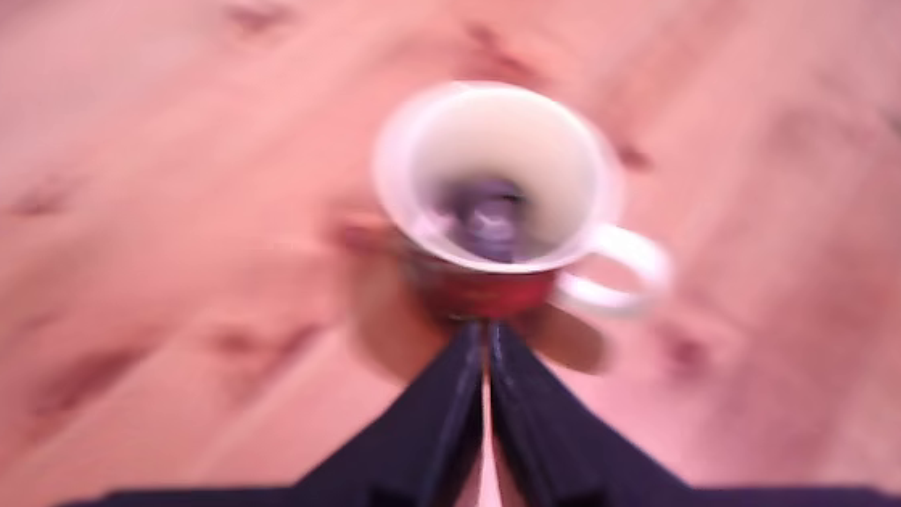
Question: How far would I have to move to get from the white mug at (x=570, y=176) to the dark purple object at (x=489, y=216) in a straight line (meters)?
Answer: Looks like 0.038 metres.

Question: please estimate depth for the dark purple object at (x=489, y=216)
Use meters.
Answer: Around 0.309 metres.

